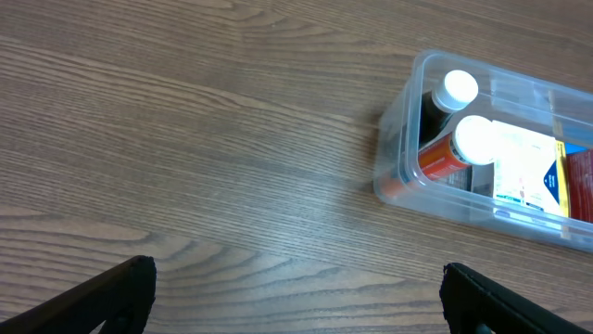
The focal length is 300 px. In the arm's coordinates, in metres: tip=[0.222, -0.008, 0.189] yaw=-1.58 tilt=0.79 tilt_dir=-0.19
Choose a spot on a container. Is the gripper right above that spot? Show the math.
Container: pixel (520, 100)
Spot straight below the gripper: (258, 268)
Error right in the picture ≈ 0.251 m
Error up in the picture ≈ 0.161 m
Picture right, in the arm's axes = (cos(yaw), sin(yaw)) = (cos(-1.58), sin(-1.58)) = (-0.009, -1.000)
Picture up, in the arm's axes = (-sin(yaw), cos(yaw)) = (1.000, -0.009)
Move = error right * picture right + error up * picture up = 0.251 * (-0.009, -1.000) + 0.161 * (1.000, -0.009) = (0.159, -0.252) m
Target = tip + move = (0.222, -0.008) + (0.159, -0.252) = (0.381, -0.260) m
Distance to move = sqrt(0.159^2 + (-0.252)^2) = 0.298 m
Lined up (within 0.02 m)? 0.298 >= 0.02, so no
